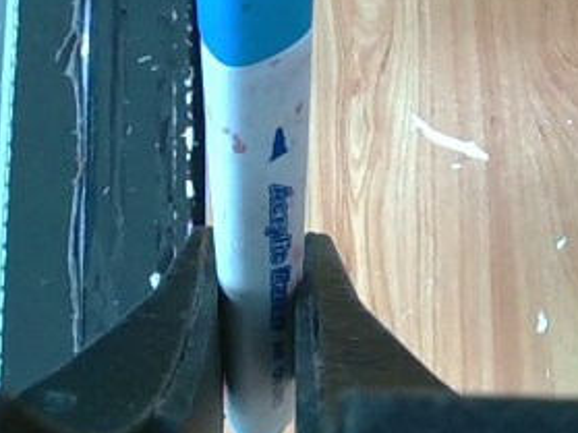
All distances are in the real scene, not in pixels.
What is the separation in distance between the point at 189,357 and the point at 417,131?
21.7 centimetres

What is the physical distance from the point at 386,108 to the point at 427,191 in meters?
0.037

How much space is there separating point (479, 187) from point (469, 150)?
14 millimetres

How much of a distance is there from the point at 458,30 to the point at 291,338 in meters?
0.198

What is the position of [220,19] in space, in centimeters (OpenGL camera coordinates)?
(-0.7, 2.0, -8.2)

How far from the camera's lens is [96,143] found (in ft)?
1.261

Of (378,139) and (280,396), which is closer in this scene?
(280,396)

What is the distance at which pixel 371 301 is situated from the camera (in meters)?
0.296

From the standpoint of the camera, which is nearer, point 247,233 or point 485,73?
point 247,233

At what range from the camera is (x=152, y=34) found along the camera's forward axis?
1.235ft

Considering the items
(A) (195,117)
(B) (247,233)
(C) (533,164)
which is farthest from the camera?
(A) (195,117)

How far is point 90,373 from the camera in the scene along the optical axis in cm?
8.6

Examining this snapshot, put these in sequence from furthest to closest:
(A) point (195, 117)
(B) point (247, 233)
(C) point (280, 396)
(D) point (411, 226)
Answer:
(A) point (195, 117), (D) point (411, 226), (C) point (280, 396), (B) point (247, 233)

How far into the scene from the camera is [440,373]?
27.8 cm

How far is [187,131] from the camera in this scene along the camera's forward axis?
356mm

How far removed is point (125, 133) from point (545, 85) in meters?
0.195

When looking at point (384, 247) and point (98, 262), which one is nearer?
point (384, 247)

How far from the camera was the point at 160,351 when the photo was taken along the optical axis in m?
0.092

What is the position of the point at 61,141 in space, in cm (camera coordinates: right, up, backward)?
(-11.2, 3.7, -39.6)

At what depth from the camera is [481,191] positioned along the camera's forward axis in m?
0.278

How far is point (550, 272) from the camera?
26.3 centimetres

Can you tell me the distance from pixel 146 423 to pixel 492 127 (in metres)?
0.233

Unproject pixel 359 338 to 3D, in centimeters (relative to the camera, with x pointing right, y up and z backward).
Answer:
(0.8, -1.4, -9.6)
